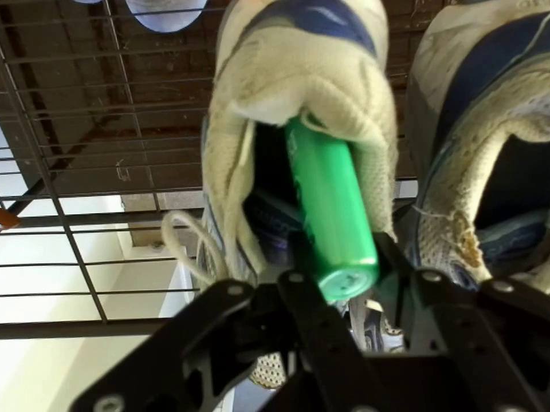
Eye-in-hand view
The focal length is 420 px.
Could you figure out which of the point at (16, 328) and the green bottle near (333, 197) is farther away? The point at (16, 328)
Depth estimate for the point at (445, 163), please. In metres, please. 0.19 metres
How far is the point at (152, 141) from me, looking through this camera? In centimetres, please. 61 centimetres
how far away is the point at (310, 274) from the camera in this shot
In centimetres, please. 14 centimetres
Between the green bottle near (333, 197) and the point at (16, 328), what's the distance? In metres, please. 0.33 metres
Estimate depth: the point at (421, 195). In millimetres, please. 203 millimetres
